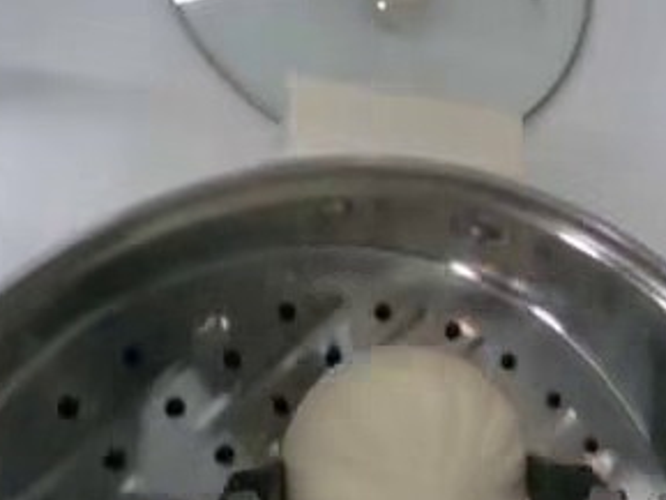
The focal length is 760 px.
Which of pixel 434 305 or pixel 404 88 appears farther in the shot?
pixel 404 88

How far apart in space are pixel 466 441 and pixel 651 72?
0.37 meters

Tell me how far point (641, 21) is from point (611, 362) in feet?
1.07

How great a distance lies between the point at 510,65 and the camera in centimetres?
47.8

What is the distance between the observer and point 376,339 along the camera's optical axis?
27.2 centimetres

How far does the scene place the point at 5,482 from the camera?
0.23m

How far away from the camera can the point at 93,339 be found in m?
0.25

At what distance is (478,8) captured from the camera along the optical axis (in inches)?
19.09

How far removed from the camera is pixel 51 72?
43.1cm

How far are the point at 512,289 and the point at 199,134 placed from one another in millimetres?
227

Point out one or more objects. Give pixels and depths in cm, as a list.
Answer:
- carried bun (406, 459): 22.4 cm

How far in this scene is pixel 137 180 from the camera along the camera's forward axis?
0.42 meters

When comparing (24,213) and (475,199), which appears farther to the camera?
(24,213)

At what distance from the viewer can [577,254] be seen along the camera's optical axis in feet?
0.74

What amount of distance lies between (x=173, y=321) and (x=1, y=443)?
64 millimetres

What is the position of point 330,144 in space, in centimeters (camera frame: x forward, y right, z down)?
(22.9, 0.0, -3.1)

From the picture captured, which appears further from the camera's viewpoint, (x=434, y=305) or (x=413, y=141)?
(x=434, y=305)

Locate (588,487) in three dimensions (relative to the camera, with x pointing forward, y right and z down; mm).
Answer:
(191, 67, 62)
